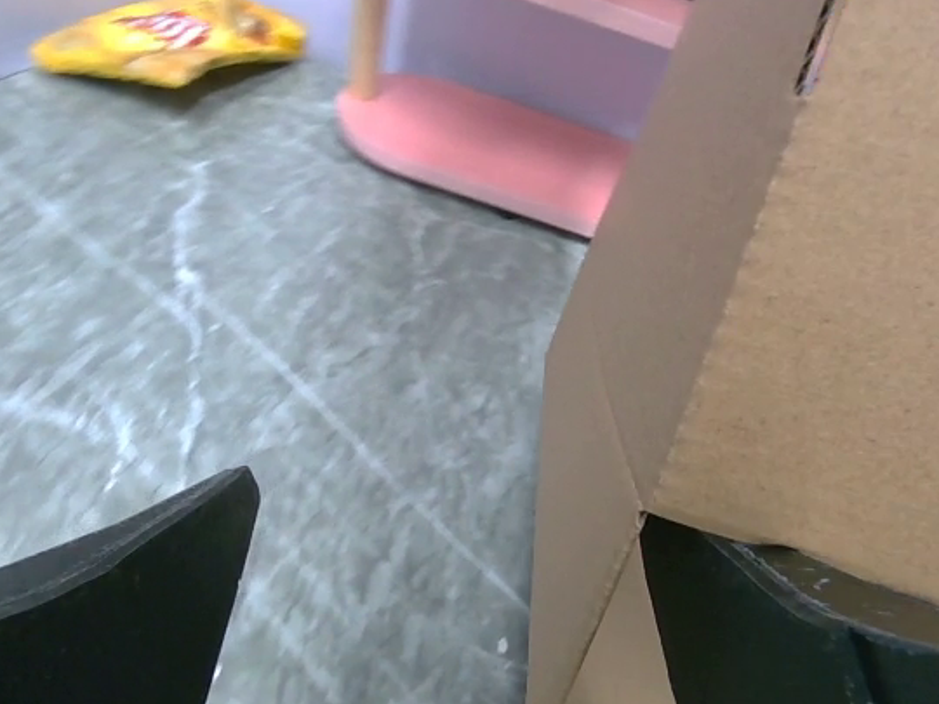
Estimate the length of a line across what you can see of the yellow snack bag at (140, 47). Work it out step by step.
Actual size ≈ 24.4 cm
Edge pixels: (46, 69), (283, 14)
Size in the image = √((283 − 46)² + (69 − 14)²) = 243 px
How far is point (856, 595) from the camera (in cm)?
8.4
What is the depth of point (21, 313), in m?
0.424
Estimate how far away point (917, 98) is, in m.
0.091
